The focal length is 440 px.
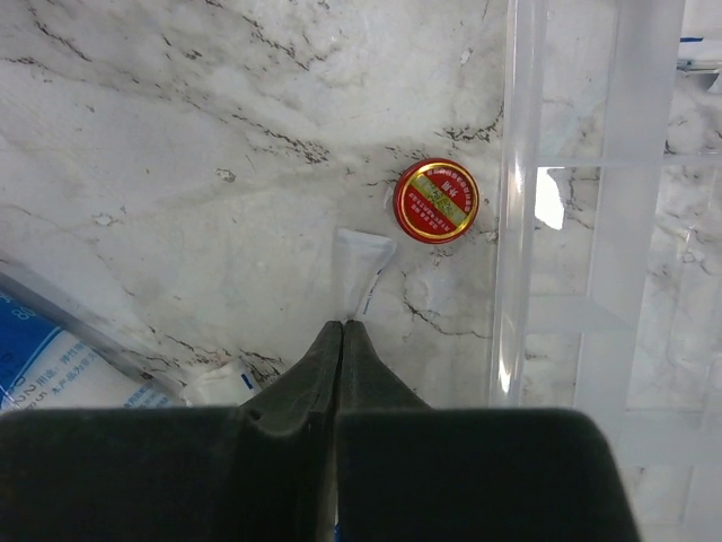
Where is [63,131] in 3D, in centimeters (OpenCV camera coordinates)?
(-9.3, -4.4, 13.6)

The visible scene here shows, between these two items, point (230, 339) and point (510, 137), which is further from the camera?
point (230, 339)

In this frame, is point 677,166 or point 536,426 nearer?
point 536,426

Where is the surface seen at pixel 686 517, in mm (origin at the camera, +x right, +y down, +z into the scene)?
(127, 97, 173)

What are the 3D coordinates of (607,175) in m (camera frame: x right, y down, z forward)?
(0.076, -0.031, 0.137)

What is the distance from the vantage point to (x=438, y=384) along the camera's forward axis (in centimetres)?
15.9

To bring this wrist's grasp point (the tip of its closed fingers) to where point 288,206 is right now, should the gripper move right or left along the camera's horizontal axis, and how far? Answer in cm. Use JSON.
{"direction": "left", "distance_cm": 1.8}

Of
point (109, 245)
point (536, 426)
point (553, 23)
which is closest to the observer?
point (536, 426)

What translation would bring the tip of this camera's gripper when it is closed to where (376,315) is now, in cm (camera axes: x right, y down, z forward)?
(1.0, -0.5, 0.3)

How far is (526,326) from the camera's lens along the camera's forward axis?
0.151 meters

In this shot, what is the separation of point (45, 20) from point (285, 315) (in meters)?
0.113

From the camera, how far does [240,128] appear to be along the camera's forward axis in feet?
0.444

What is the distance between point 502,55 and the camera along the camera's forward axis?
0.421 ft

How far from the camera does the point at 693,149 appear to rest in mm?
135

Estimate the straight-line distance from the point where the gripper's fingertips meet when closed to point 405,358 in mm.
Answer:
24

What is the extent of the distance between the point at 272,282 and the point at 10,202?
0.290ft

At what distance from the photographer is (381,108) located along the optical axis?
0.133 metres

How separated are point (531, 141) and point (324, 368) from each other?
93mm

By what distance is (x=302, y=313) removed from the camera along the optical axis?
0.152m

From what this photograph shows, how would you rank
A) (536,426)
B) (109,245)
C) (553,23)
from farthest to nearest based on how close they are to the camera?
(109,245) → (553,23) → (536,426)

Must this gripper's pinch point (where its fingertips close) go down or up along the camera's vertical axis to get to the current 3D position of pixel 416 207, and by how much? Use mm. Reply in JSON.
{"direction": "up", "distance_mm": 40}

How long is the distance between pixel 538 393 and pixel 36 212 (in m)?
0.182

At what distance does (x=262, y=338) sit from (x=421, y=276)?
0.059 meters

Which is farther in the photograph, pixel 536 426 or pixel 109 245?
pixel 109 245

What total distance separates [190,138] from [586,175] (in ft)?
0.406

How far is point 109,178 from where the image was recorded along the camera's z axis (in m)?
0.140

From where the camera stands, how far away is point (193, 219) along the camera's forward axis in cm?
14.3
